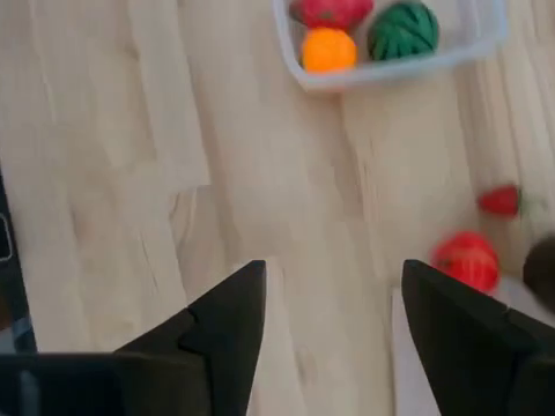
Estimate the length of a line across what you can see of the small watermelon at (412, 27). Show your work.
True span ≈ 5.7 cm
Opposite edges: (369, 34), (438, 23)
Apparent span = sqrt((438 - 369)^2 + (34 - 23)^2) = 70 px
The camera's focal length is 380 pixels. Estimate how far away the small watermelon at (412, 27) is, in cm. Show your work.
Distance from the camera = focal length * true span / apparent span = 380 * 5.7 / 70 = 30.9 cm
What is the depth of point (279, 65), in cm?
36.5
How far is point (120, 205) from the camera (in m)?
0.359
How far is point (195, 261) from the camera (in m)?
0.361
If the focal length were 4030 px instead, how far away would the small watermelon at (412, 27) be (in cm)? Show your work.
Distance from the camera = focal length * true span / apparent span = 4030 * 5.7 / 70 = 328.2 cm
